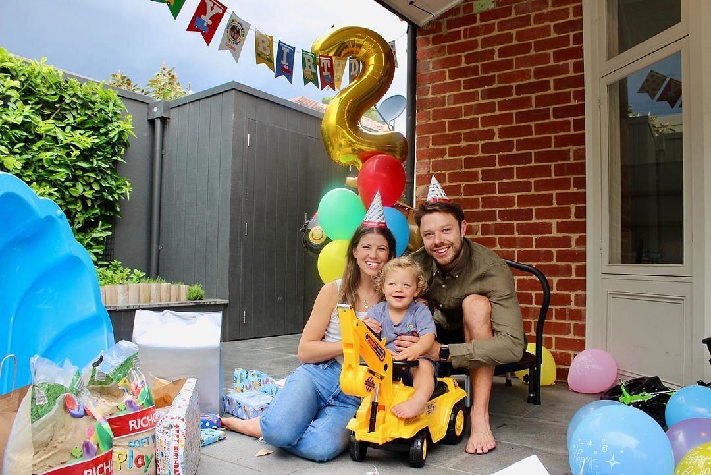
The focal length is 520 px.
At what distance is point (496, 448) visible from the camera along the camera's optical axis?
7.06 ft

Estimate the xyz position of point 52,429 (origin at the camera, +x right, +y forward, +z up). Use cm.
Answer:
(-74, 128, -47)

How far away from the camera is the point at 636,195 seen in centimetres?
320

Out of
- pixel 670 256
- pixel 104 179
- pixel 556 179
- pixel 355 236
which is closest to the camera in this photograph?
pixel 355 236

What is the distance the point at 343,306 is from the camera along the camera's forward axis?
1780mm

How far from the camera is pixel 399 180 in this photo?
3.36 metres

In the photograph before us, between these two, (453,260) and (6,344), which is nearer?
(6,344)

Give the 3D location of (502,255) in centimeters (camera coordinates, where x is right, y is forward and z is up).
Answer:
(104, 368, -13)

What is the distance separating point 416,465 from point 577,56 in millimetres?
2882

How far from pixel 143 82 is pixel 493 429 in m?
12.5

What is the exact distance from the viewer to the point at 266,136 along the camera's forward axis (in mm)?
5973

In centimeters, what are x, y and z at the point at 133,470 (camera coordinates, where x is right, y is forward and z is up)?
(-66, 156, -70)

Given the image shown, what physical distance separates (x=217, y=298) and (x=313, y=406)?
12.3 ft

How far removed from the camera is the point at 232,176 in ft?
18.5

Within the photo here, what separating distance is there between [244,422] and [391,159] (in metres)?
1.83

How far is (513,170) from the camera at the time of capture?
12.0 ft

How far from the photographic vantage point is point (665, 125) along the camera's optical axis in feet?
9.67

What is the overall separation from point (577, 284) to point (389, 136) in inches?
62.4

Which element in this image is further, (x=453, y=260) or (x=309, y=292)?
(x=309, y=292)

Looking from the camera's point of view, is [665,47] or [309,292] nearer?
[665,47]

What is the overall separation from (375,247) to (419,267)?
0.75ft

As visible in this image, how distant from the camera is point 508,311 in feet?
7.68

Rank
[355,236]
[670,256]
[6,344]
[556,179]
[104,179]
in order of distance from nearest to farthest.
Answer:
[6,344] → [355,236] → [670,256] → [556,179] → [104,179]
